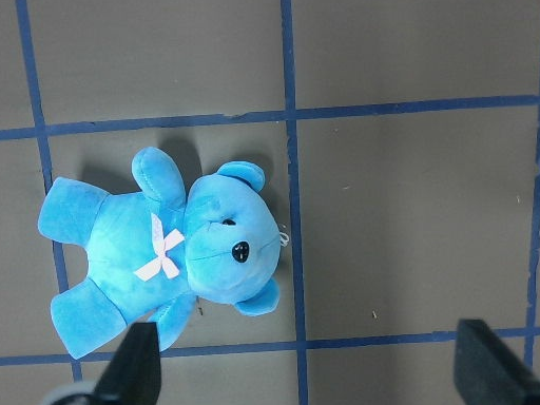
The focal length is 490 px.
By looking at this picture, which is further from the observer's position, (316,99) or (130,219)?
(316,99)

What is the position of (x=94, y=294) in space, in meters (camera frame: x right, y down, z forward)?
(-0.150, 0.079, 0.413)

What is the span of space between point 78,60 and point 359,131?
10.75 inches

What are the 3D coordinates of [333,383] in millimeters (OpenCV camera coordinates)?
(65, 186, 497)

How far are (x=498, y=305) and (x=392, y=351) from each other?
115 millimetres

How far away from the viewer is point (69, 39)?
1.500 ft

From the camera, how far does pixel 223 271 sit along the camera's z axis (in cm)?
39.8

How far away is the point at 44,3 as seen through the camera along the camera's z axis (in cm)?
45.4

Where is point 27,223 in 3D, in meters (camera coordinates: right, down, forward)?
(-0.237, 0.020, 0.477)

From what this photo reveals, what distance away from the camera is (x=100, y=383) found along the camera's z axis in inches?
4.50

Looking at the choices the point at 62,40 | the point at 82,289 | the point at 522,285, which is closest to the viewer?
the point at 82,289

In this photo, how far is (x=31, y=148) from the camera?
46.8 cm

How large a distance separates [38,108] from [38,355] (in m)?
0.249

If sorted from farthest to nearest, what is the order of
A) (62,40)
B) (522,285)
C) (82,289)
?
(522,285)
(62,40)
(82,289)

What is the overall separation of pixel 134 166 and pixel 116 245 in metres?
0.070

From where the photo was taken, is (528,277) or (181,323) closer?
(181,323)

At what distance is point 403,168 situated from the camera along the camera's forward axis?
473 mm

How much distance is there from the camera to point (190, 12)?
1.494ft

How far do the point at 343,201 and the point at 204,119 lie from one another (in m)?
0.156

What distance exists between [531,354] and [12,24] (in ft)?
1.973

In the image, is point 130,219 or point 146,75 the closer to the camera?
point 130,219

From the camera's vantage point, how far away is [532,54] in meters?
0.463

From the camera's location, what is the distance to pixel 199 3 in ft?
1.491
